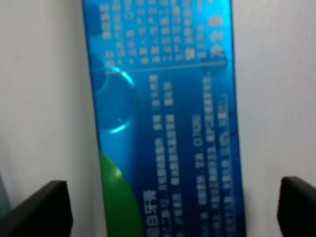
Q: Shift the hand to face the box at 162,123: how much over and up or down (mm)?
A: Left: 3 mm / up: 42 mm.
